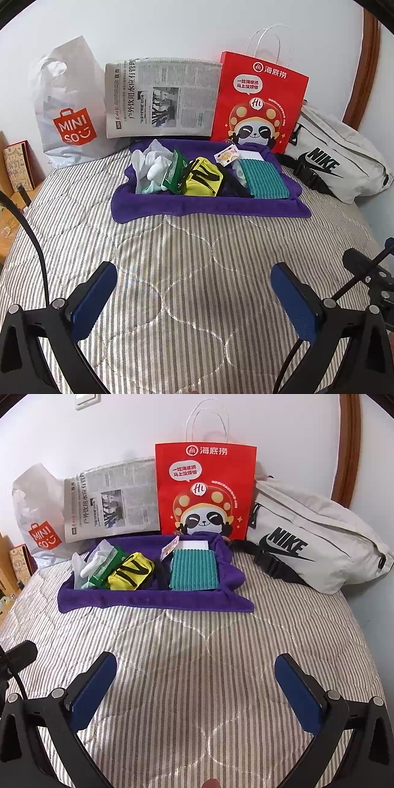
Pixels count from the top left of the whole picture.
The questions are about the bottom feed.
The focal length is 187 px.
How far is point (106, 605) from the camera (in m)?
0.333
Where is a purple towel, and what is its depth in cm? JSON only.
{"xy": [156, 600], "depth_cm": 32.3}
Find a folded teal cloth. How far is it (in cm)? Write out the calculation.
Location: (194, 570)
Opposite edges: (171, 570), (217, 569)
Size in pixels = sqrt((217 - 171)^2 + (570 - 569)^2) = 46 px
Actual size ≈ 8.9 cm
Distance from the camera = focal length * actual size / size in pixels = 187 * 8.9 / 46 = 36.2 cm
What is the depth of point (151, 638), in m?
0.295
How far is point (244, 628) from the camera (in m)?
0.306
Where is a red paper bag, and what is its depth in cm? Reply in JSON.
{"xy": [207, 491], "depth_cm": 38.5}
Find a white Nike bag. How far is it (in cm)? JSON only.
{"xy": [313, 540], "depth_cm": 32.3}
